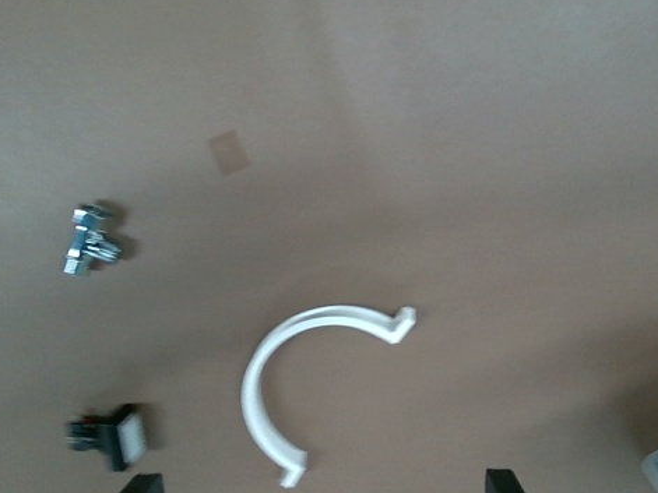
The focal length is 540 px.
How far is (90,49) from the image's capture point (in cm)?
41.3

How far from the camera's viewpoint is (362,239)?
0.44 metres

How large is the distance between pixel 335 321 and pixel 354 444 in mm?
132

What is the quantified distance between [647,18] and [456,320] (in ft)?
0.88

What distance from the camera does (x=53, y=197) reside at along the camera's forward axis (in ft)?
1.45

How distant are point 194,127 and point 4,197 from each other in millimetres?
165

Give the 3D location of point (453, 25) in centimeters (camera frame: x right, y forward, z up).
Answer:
(9.0, 39.5, 15.9)

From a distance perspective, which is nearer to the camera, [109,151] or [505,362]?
[109,151]

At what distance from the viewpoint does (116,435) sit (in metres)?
0.46

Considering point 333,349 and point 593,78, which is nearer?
point 593,78

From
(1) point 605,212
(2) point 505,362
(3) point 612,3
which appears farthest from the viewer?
(2) point 505,362

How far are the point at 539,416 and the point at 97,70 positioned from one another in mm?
465

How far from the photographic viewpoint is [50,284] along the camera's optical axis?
462mm

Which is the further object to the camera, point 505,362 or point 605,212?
point 505,362

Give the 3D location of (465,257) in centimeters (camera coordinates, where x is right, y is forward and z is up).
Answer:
(11.3, 43.9, -0.9)

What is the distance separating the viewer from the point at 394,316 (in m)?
0.45

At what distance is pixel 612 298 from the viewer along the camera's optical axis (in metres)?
0.44

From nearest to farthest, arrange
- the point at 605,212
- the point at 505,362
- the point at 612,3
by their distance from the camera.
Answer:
the point at 612,3 → the point at 605,212 → the point at 505,362

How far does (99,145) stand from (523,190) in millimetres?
331

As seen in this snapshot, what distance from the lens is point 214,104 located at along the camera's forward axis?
41.8cm

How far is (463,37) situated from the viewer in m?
0.40

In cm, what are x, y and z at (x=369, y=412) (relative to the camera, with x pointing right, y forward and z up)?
(3.7, 48.0, -15.0)

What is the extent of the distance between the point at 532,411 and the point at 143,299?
1.170ft
